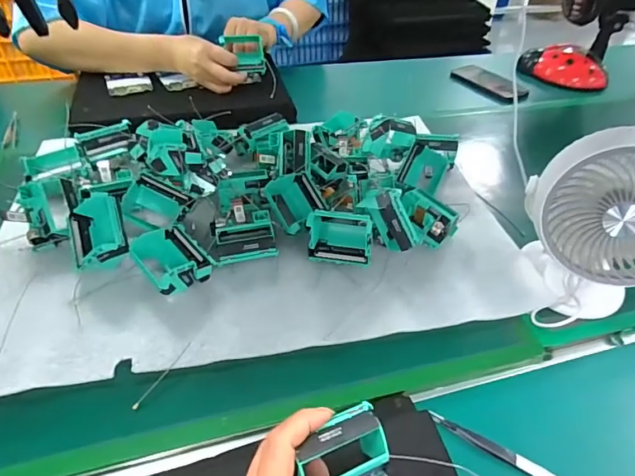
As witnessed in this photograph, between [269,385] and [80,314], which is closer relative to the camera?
[269,385]

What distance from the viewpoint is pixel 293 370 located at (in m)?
0.41

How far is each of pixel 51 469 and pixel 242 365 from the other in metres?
0.16

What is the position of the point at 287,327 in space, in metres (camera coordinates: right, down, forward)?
(-0.029, 0.089, 0.442)

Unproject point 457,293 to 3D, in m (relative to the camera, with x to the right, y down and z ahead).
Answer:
(0.150, 0.059, 0.464)

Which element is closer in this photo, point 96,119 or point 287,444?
point 287,444

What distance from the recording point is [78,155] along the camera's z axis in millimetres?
588

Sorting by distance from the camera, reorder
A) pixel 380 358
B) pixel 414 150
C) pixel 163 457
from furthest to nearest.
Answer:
pixel 414 150, pixel 380 358, pixel 163 457

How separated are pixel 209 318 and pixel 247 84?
0.48 metres

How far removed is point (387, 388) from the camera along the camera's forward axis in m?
0.40

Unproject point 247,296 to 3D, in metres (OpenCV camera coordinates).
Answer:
(-0.073, 0.062, 0.473)

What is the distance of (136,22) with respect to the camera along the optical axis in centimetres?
84.8

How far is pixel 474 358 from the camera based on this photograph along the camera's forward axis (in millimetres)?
401

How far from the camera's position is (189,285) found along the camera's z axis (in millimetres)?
478

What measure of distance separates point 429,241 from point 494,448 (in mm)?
222

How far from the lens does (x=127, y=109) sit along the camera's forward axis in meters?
0.72

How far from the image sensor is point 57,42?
0.74 meters

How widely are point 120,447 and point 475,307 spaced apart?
13.68 inches

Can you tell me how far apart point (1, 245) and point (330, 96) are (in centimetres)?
72.6

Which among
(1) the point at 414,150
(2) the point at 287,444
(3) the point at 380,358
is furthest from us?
(1) the point at 414,150

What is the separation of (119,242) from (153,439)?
0.20 meters

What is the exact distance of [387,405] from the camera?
1.303ft

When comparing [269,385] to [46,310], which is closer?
[269,385]
